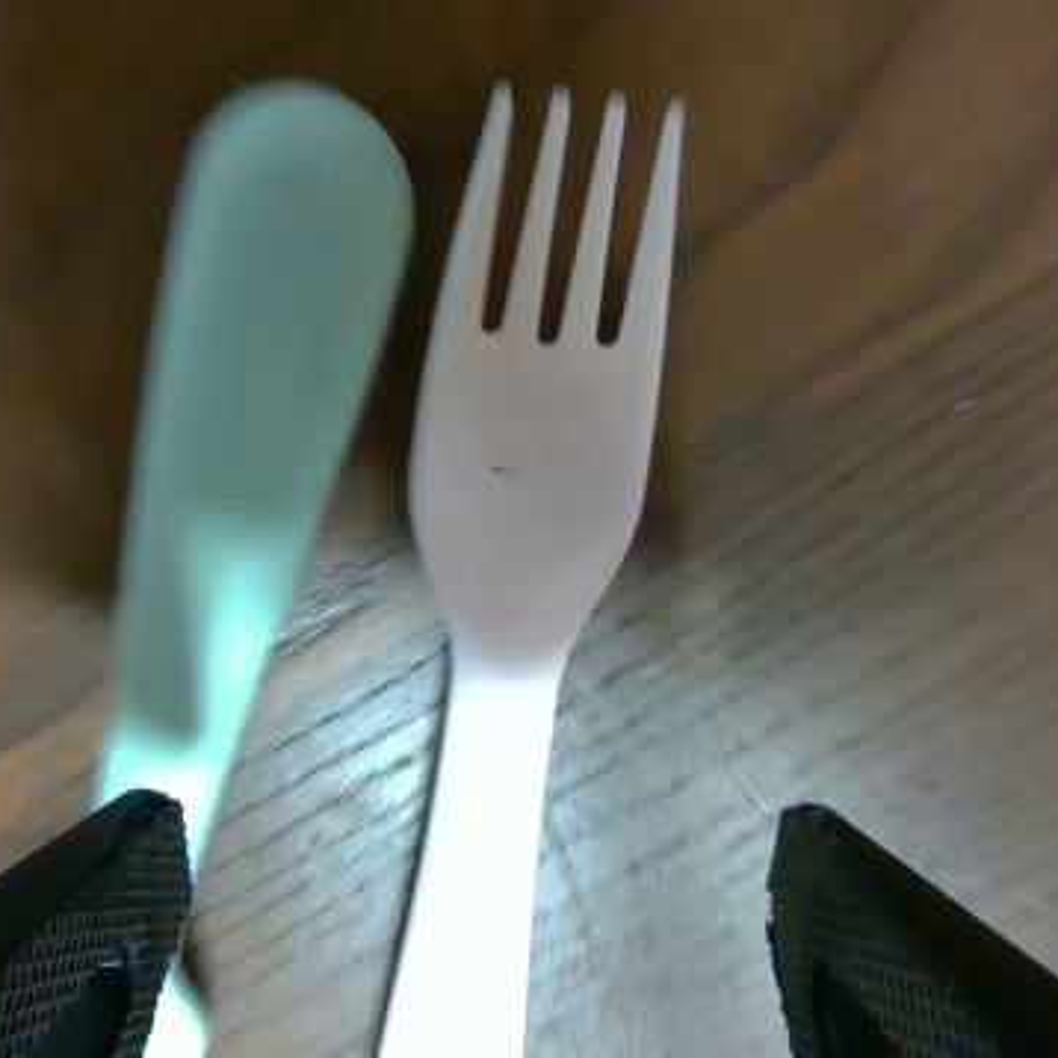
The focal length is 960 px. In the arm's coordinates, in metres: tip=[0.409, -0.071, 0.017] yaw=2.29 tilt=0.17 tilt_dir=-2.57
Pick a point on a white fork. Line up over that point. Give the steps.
White fork: pixel (527, 586)
Spot straight below the gripper: (467, 747)
Gap right in the picture ≈ 0.007 m
Gap up in the picture ≈ 0.022 m
Picture right, in the arm's axes = (cos(yaw), sin(yaw)) = (cos(2.29), sin(2.29)) = (-0.659, 0.752)
Picture up, in the arm's axes = (-sin(yaw), cos(yaw)) = (-0.752, -0.659)
Move = gap right × picture right + gap up × picture up = 0.007 × (-0.659, 0.752) + 0.022 × (-0.752, -0.659) = (-0.021, -0.009) m
Target = tip + move = (0.409, -0.071) + (-0.021, -0.009) = (0.388, -0.080) m
Distance to move = √((-0.021)² + (-0.009)²) = 0.023 m
Lined up before the move (within 0.02 m)? 0.023 ≥ 0.02, so no
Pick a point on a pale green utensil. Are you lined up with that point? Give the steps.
Pale green utensil: pixel (231, 438)
Spot straight below the gripper: (467, 747)
Gap right in the picture ≈ -0.027 m
Gap up in the picture ≈ 0.039 m
Picture right, in the arm's axes = (cos(yaw), sin(yaw)) = (cos(2.29), sin(2.29)) = (-0.659, 0.752)
Picture up, in the arm's axes = (-sin(yaw), cos(yaw)) = (-0.752, -0.659)
Move = gap right × picture right + gap up × picture up = -0.027 × (-0.659, 0.752) + 0.039 × (-0.752, -0.659) = (-0.012, -0.046) m
Target = tip + move = (0.409, -0.071) + (-0.012, -0.046) = (0.397, -0.117) m
Distance to move = √((-0.012)² + (-0.046)²) = 0.048 m
Lined up (within 0.02 m)? 0.048 ≥ 0.02, so no
